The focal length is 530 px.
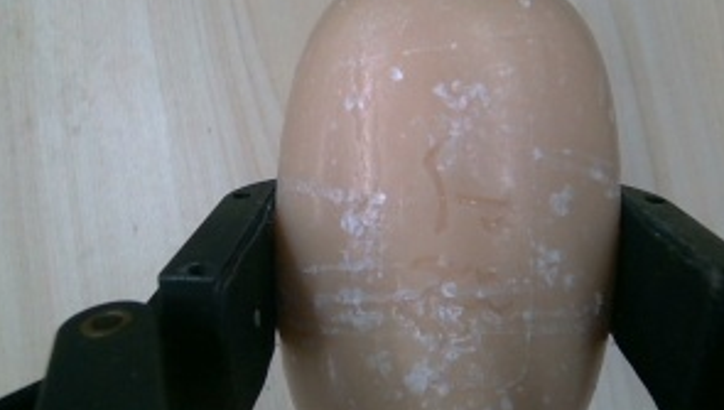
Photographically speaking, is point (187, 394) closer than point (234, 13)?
Yes

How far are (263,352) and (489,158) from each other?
0.144 feet

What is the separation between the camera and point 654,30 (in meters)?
0.20

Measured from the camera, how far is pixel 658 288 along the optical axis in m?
0.07

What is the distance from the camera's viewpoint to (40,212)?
20.3 cm

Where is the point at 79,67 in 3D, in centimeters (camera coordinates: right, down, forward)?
(-10.8, -5.3, 20.6)

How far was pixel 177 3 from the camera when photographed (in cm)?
20.7

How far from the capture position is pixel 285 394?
0.20 m

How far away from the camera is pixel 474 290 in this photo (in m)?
0.07

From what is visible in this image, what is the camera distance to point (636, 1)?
0.20 metres

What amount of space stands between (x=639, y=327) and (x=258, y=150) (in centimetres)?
15.3

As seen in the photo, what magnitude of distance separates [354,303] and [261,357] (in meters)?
0.02

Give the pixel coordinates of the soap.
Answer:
(445,104)

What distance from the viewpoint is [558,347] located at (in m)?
0.07

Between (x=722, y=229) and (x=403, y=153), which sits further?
(x=722, y=229)

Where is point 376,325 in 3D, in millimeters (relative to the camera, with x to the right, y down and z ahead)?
(2, 16, 73)

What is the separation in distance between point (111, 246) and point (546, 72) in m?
0.18

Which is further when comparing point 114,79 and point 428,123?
point 114,79
